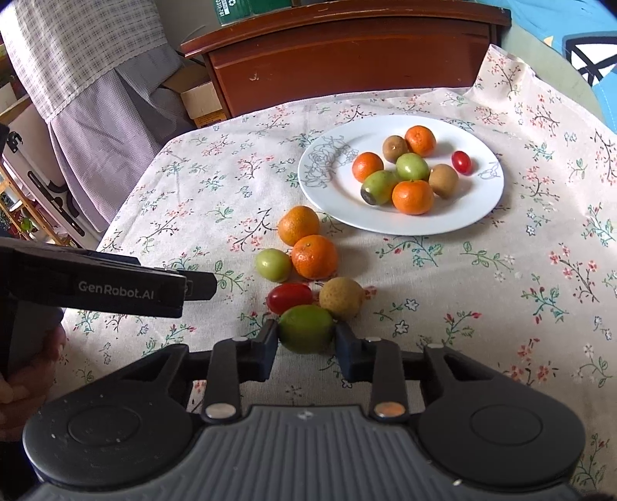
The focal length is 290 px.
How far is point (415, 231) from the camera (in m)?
0.200
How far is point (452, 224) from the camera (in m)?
0.196
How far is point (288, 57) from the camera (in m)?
0.347
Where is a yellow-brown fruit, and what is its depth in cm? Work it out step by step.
Position in the image: (341, 297)
Opposite edges: (325, 284), (360, 310)
Span in the image = √((360 − 325)² + (310 − 284)²) = 44 px
Actual span ≈ 2.7 cm
Distance from the camera = focal length × actual span ÷ span in the image = 290 × 2.7 ÷ 44 = 17.8 cm
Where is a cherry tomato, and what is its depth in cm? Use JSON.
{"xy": [461, 162], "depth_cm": 23.4}
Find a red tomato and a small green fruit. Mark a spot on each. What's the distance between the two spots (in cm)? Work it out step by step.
Red tomato: at (289, 297), depth ≈ 18.7 cm
Small green fruit: at (273, 265), depth ≈ 20.5 cm
Difference across the image ≈ 2.4 cm
Depth difference = 20.5 − 18.7 = 1.8 cm
Total distance = √(difference across the image² + depth difference²) = √(2.4² + 1.8²) = 3.0 cm
